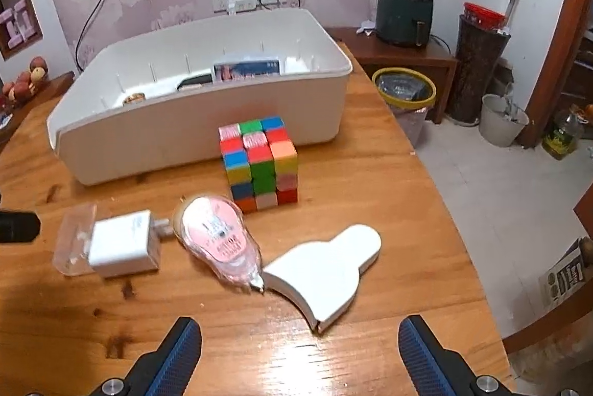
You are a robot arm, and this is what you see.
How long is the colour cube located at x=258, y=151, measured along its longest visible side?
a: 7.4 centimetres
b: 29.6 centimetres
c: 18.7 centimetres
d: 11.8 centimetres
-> a
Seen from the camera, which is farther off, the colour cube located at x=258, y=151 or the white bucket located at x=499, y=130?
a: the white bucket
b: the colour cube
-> a
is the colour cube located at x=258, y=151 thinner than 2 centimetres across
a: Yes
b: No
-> b
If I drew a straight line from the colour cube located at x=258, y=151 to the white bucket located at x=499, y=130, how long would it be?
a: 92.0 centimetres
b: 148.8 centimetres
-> b
